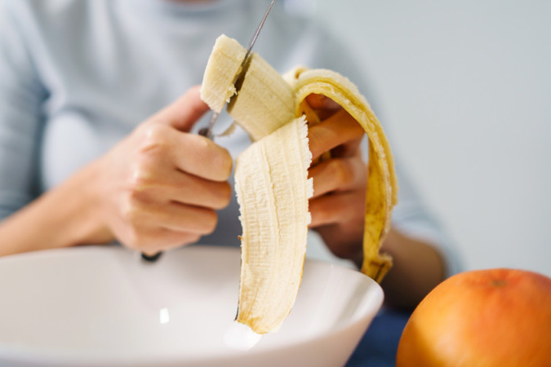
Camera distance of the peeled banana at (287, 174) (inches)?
13.2 in

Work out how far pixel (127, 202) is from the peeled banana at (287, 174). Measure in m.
0.136 m

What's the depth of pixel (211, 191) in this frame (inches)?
16.0 in

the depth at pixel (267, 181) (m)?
0.338 m

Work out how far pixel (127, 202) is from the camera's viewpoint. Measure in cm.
41.9 cm

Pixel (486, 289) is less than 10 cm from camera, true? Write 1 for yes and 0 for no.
0

